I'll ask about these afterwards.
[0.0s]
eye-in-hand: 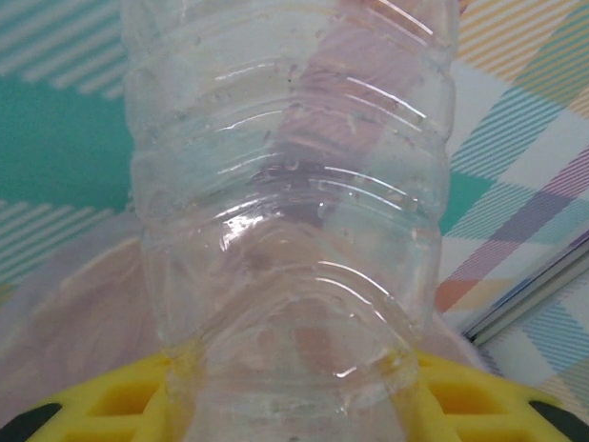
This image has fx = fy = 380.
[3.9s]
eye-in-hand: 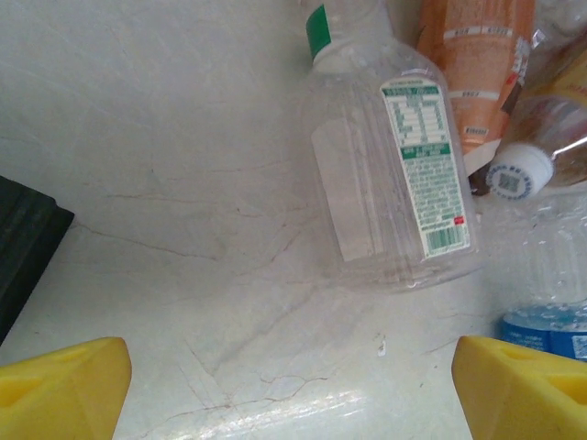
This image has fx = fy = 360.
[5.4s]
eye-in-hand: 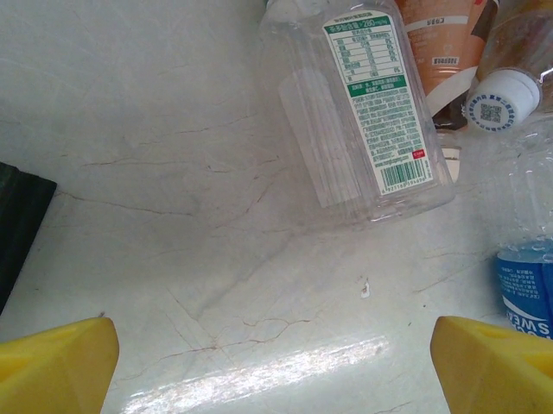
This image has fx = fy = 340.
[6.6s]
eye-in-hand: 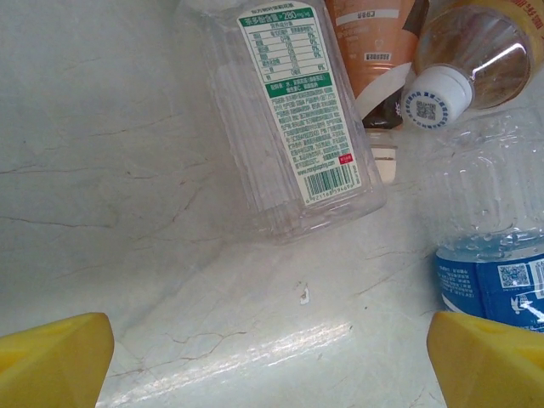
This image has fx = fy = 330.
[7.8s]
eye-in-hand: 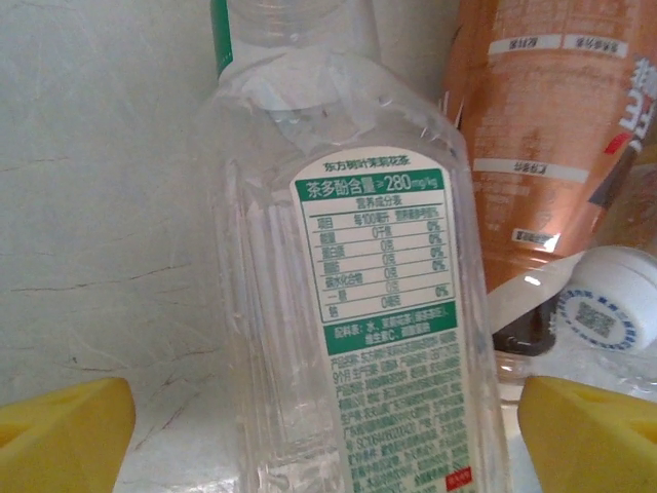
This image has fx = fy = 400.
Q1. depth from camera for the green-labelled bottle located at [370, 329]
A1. 70 mm

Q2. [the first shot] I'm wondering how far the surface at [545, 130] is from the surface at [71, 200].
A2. 413 mm

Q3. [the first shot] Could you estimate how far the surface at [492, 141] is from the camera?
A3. 345 mm

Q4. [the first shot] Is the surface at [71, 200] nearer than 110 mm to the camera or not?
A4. no

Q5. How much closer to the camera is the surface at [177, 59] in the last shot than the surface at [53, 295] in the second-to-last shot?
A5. 23 mm

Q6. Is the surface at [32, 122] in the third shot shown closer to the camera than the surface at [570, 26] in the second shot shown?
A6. yes

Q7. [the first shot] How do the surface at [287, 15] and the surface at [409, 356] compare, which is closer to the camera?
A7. the surface at [409, 356]

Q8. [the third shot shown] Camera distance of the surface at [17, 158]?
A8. 151 mm

